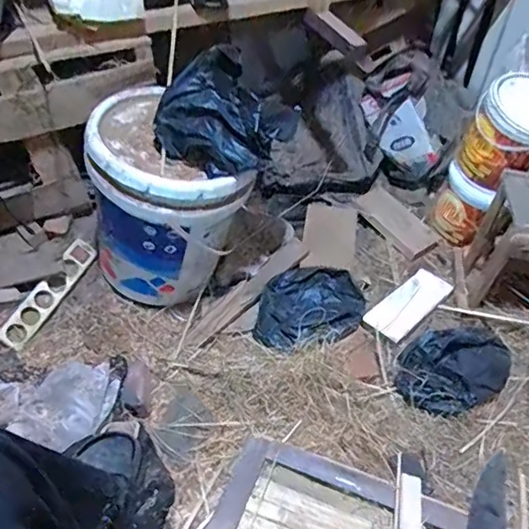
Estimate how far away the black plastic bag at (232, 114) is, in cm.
91.9
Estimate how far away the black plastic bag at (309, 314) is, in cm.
114.3
